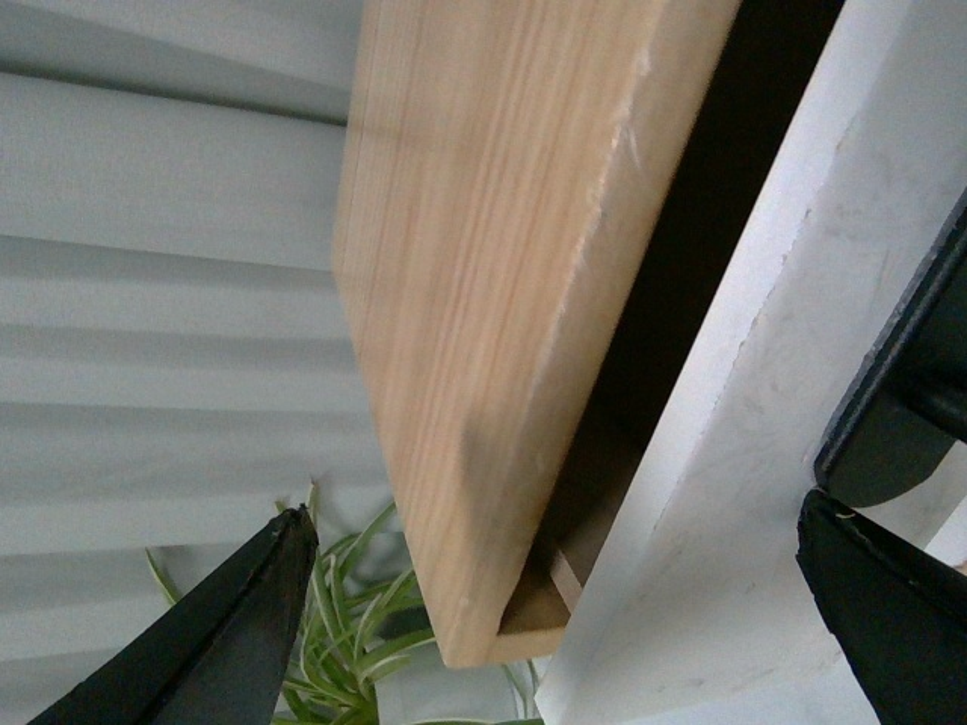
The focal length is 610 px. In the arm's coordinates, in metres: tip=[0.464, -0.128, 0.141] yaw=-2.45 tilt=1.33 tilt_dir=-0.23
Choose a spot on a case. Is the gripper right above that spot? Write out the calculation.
Case: pixel (500, 301)
Where the gripper would land: (612, 504)
Offset right in the image ≈ -0.008 m
Offset up in the image ≈ 0.040 m
Image right, in the arm's axes = (cos(yaw), sin(yaw)) = (cos(-2.45), sin(-2.45)) = (-0.770, -0.638)
Image up, in the arm's axes = (-sin(yaw), cos(yaw)) = (0.638, -0.770)
Move = offset right * image right + offset up * image up = -0.008 * (-0.770, -0.638) + 0.040 * (0.638, -0.770) = (0.032, -0.026) m
Target = tip + move = (0.464, -0.128) + (0.032, -0.026) = (0.496, -0.154) m
Distance to move = sqrt(0.032^2 + (-0.026)^2) = 0.041 m
Lined up (within 0.02 m)? 0.041 >= 0.02, so no
